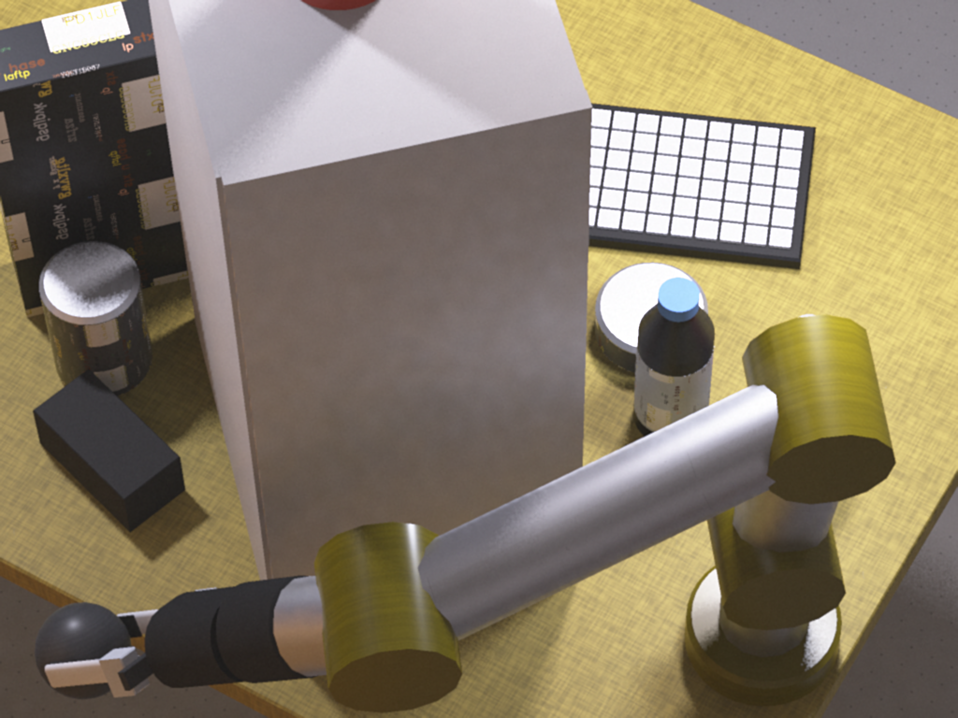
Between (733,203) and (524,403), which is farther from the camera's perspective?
(733,203)

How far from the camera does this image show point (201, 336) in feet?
8.571

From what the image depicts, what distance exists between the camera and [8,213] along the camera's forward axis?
2.553 metres

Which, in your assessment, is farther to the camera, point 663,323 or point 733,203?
point 733,203

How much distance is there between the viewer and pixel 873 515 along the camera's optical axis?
8.415 ft

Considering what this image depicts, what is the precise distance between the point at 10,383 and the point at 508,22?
27.12 inches

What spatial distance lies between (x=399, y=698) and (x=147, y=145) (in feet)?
1.728

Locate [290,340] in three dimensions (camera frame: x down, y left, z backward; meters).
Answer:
(-0.011, 0.118, -2.190)

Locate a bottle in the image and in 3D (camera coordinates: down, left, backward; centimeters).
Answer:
[673,357], at (-0.1, -13.9, -250.1)

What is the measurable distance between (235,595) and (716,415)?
0.336m

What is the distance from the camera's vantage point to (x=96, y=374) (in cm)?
259.3

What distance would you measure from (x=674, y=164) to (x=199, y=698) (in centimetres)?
80.4

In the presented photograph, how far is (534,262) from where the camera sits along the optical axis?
218.6 cm

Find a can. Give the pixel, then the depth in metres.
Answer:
(96, 315), 2.536 metres

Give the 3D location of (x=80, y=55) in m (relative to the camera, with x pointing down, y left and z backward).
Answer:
(-0.213, 0.280, -2.450)

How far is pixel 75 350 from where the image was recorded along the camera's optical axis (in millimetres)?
2569

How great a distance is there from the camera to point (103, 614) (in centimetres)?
238.7

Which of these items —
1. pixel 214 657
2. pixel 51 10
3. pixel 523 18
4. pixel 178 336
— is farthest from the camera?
pixel 51 10

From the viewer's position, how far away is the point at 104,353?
8.438 ft
